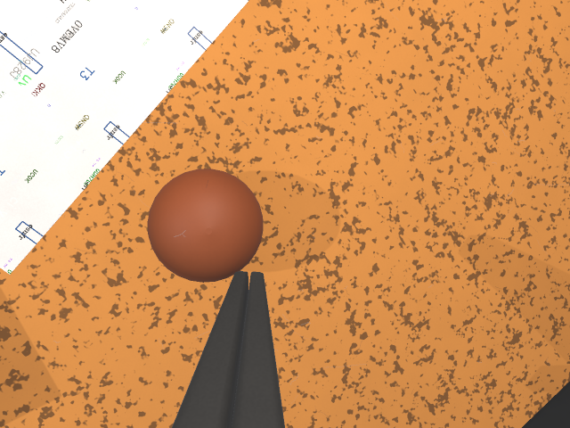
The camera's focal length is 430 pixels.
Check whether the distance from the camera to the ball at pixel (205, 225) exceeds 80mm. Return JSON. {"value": true}
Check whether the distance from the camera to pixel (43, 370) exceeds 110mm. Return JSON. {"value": true}
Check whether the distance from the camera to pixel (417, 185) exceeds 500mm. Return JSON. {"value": false}
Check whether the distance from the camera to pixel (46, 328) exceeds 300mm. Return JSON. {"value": false}
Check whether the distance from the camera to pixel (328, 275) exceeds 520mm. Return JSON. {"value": false}
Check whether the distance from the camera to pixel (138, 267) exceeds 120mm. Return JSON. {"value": true}
